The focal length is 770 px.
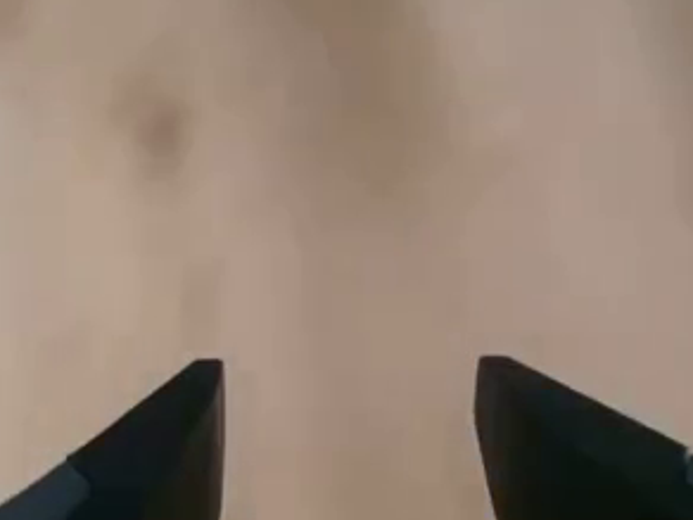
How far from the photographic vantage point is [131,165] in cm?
42.0

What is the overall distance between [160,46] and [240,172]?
3.72 inches

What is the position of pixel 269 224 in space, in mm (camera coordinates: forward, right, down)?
(396, -40, -18)

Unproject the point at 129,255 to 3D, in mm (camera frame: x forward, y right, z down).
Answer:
(407, -116, -3)

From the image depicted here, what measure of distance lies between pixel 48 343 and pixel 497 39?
0.281 metres

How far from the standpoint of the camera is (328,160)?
398mm

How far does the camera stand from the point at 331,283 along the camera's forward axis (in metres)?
0.383

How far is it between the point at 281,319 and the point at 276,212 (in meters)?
0.055

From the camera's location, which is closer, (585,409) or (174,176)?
(585,409)

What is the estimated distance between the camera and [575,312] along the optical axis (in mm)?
358

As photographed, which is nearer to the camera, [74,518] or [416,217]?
[74,518]

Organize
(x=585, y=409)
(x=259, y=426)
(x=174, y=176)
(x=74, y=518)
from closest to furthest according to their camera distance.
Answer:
(x=74, y=518), (x=585, y=409), (x=259, y=426), (x=174, y=176)

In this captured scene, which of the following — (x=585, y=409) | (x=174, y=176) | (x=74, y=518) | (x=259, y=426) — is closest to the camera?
(x=74, y=518)

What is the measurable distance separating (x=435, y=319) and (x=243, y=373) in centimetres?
9.7

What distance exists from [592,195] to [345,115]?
0.127 meters

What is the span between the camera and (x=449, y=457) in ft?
1.158

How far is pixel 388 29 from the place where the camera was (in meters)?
0.409

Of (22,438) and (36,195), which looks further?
(36,195)

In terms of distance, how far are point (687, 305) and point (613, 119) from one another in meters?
0.092

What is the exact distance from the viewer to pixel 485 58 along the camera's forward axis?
395 millimetres

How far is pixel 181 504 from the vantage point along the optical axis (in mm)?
73

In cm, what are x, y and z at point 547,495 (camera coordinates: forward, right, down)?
(8.9, 2.2, 2.7)

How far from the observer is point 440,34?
403 mm
